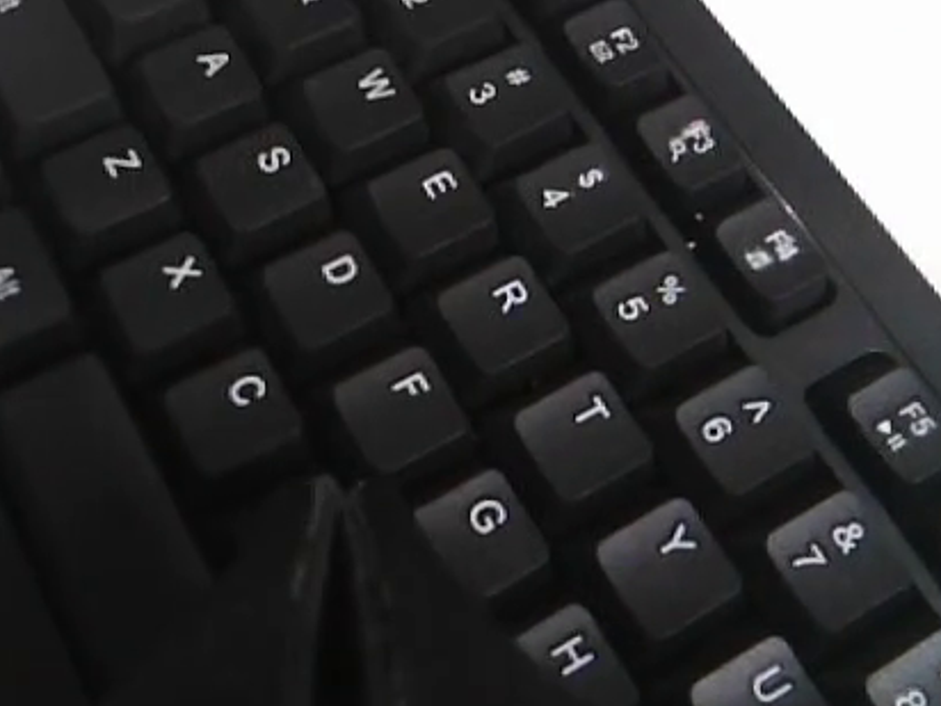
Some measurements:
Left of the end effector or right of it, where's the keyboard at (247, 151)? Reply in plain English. Confirmed: left.
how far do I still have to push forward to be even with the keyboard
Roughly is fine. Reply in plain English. About 2 inches, forward only.
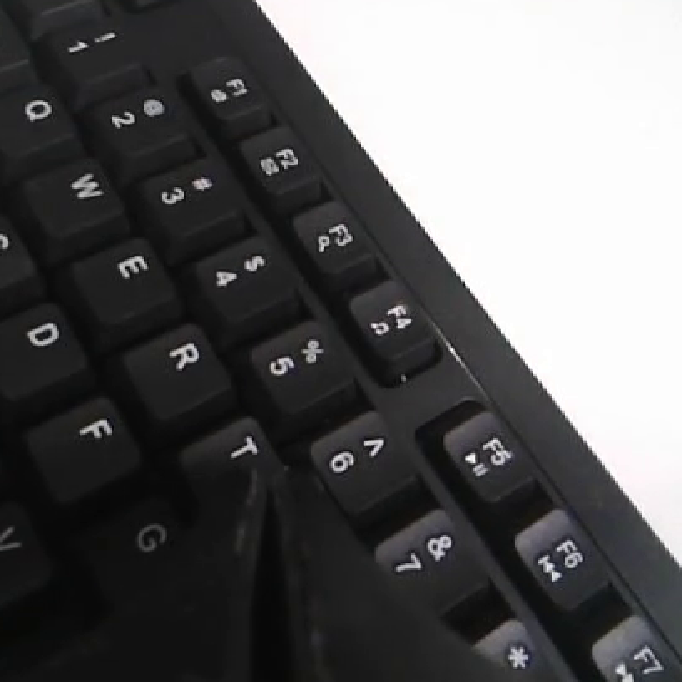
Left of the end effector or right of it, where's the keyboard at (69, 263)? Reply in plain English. Confirmed: left.
